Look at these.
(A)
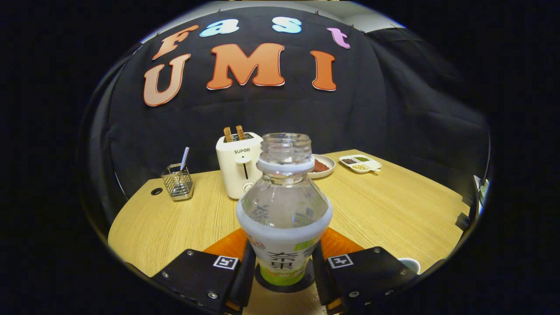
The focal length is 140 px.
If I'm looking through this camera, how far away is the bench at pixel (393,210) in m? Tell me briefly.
Around 0.26m.
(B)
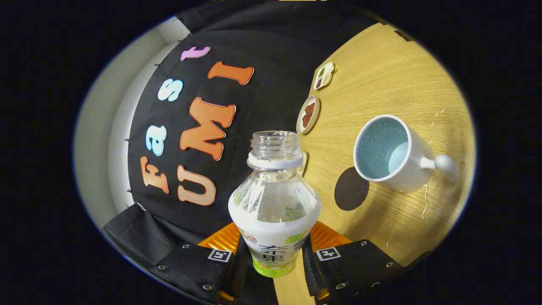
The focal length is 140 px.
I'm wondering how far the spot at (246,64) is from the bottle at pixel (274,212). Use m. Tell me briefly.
About 0.95m, straight-line.
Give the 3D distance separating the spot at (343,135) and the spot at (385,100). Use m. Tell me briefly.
~0.16m
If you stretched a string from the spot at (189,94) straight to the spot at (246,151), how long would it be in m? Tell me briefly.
Looks like 0.58m.
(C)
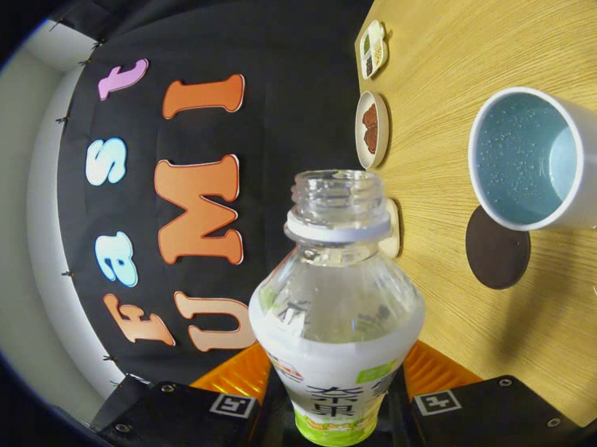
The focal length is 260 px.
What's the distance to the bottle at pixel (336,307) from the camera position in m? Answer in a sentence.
That's 0.08m.
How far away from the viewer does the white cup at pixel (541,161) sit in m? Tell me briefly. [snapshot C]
Around 0.11m.
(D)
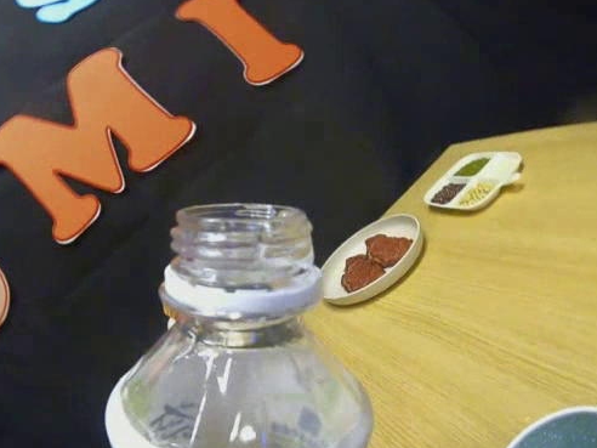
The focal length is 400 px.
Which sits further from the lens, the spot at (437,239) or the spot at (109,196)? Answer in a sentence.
I think the spot at (109,196).
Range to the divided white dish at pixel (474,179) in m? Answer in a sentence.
It's roughly 0.63m from the lens.
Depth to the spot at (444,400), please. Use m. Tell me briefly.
Around 0.30m.
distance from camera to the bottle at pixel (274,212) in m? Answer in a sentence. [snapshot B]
That's 0.07m.
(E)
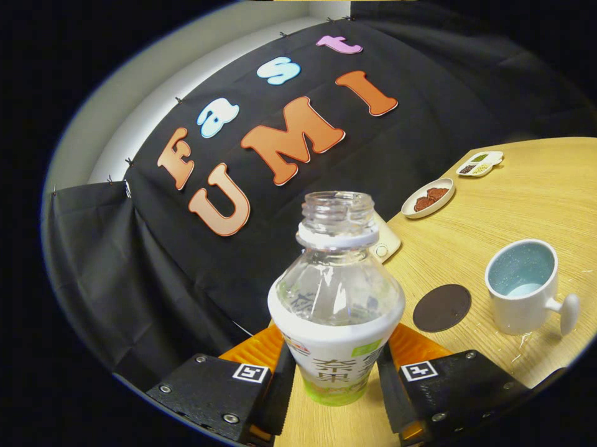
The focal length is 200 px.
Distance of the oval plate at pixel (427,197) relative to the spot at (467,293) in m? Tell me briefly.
About 0.44m, straight-line.
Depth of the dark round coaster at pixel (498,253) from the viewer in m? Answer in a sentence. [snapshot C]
The camera is 0.19m from the dark round coaster at pixel (498,253).
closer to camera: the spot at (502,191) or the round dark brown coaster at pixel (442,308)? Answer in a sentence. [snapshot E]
The round dark brown coaster at pixel (442,308) is nearer.
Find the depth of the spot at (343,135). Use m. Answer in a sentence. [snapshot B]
I'd estimate 0.32m.
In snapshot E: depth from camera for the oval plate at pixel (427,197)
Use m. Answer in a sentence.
The depth is 0.54m.
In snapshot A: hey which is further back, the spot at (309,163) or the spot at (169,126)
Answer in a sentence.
The spot at (169,126) is deeper.
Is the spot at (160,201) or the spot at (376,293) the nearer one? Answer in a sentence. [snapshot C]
Pretty sure it's the spot at (376,293).
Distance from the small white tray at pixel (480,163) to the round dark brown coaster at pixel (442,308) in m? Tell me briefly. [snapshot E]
Close to 0.57m.
